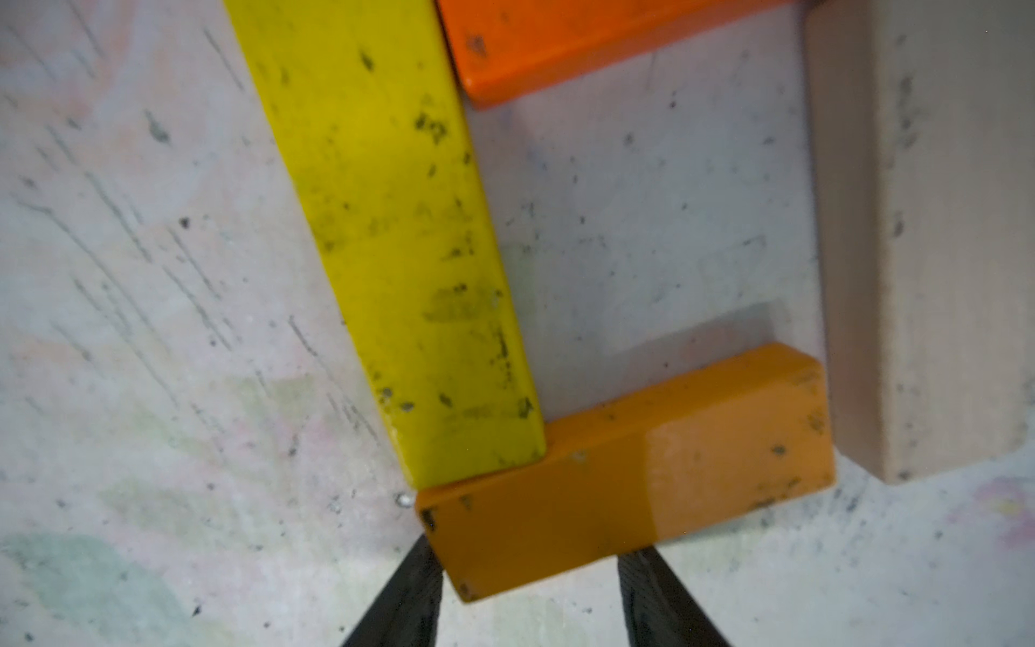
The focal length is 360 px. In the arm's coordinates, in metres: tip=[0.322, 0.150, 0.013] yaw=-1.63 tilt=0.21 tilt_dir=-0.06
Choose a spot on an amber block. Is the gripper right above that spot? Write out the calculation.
Amber block: at (628, 475)
Spot straight below the gripper: (523, 541)
Gap right in the picture ≈ 0.021 m
Gap up in the picture ≈ 0.028 m
Picture right, in the arm's axes = (cos(yaw), sin(yaw)) = (cos(-1.63), sin(-1.63)) = (-0.059, -0.998)
Picture up, in the arm's axes = (-sin(yaw), cos(yaw)) = (0.998, -0.059)
Move = gap right × picture right + gap up × picture up = 0.021 × (-0.059, -0.998) + 0.028 × (0.998, -0.059) = (0.027, -0.023) m
New position = tip + move = (0.322, 0.150) + (0.027, -0.023) = (0.349, 0.127) m
Length of the move = √(0.027² + (-0.023)²) = 0.035 m
Lined up (within 0.02 m)? 0.035 ≥ 0.02, so no
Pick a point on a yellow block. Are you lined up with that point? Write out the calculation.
Yellow block: at (392, 225)
Spot straight below the gripper: (523, 541)
Gap right in the picture ≈ -0.022 m
Gap up in the picture ≈ 0.074 m
Picture right, in the arm's axes = (cos(yaw), sin(yaw)) = (cos(-1.63), sin(-1.63)) = (-0.059, -0.998)
Picture up, in the arm's axes = (-sin(yaw), cos(yaw)) = (0.998, -0.059)
Move = gap right × picture right + gap up × picture up = -0.022 × (-0.059, -0.998) + 0.074 × (0.998, -0.059) = (0.075, 0.018) m
New position = tip + move = (0.322, 0.150) + (0.075, 0.018) = (0.397, 0.168) m
Length of the move = √(0.075² + 0.018²) = 0.077 m
Lined up (within 0.02 m)? 0.077 ≥ 0.02, so no
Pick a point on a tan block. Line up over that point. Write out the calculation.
Tan block: at (918, 252)
Spot straight below the gripper: (523, 541)
Gap right in the picture ≈ 0.070 m
Gap up in the picture ≈ 0.070 m
Picture right, in the arm's axes = (cos(yaw), sin(yaw)) = (cos(-1.63), sin(-1.63)) = (-0.059, -0.998)
Picture up, in the arm's axes = (-sin(yaw), cos(yaw)) = (0.998, -0.059)
Move = gap right × picture right + gap up × picture up = 0.070 × (-0.059, -0.998) + 0.070 × (0.998, -0.059) = (0.066, -0.074) m
New position = tip + move = (0.322, 0.150) + (0.066, -0.074) = (0.388, 0.076) m
Length of the move = √(0.066² + (-0.074)²) = 0.099 m
Lined up already (within 0.02 m)? 0.099 ≥ 0.02, so no
